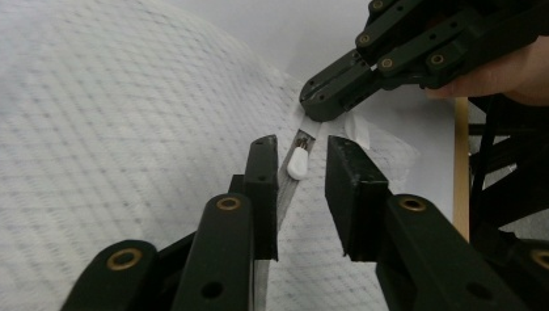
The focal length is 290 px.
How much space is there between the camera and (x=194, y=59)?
162mm

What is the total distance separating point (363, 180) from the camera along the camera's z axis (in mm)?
76

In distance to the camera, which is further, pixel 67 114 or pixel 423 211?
pixel 67 114

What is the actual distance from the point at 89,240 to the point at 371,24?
0.556 ft

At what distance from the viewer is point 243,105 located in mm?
159

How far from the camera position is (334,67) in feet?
0.53

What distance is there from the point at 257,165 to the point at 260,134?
7.0 cm

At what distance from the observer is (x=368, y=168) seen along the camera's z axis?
8.2 centimetres

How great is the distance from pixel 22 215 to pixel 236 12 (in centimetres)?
16.3

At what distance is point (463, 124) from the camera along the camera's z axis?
0.23m

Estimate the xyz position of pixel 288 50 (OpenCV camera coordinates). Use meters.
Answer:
(0.010, -0.071, 0.194)

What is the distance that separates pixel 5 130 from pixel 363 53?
0.17m

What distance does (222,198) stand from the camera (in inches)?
2.88

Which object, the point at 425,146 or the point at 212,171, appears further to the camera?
the point at 425,146

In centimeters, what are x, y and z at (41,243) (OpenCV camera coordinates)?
(-8.5, 3.2, 10.2)

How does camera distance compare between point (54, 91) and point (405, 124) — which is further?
point (405, 124)

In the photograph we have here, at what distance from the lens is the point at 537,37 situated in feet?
0.43

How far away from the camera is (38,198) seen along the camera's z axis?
4.24 inches

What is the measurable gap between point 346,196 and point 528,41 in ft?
0.42

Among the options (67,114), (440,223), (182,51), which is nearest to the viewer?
(440,223)

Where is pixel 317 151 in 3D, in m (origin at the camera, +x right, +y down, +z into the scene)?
(0.025, -0.002, 0.163)

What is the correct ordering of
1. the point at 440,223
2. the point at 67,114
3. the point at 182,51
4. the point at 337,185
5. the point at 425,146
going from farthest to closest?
1. the point at 425,146
2. the point at 182,51
3. the point at 67,114
4. the point at 337,185
5. the point at 440,223

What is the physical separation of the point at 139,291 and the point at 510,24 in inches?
6.53
